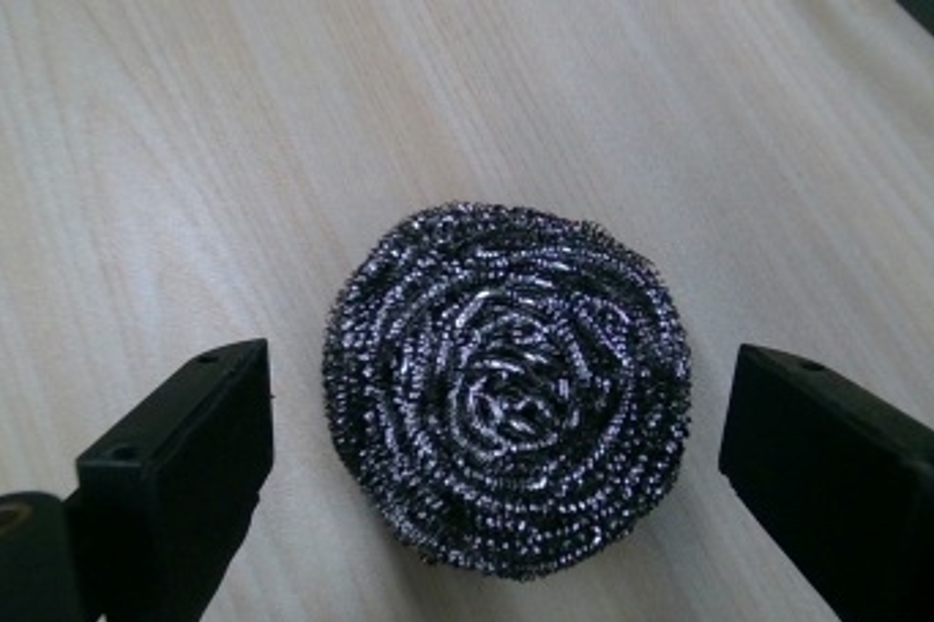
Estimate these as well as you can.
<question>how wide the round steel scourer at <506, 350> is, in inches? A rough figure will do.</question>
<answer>About 2 in.</answer>
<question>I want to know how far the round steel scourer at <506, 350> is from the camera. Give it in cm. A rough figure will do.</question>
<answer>About 9 cm.</answer>
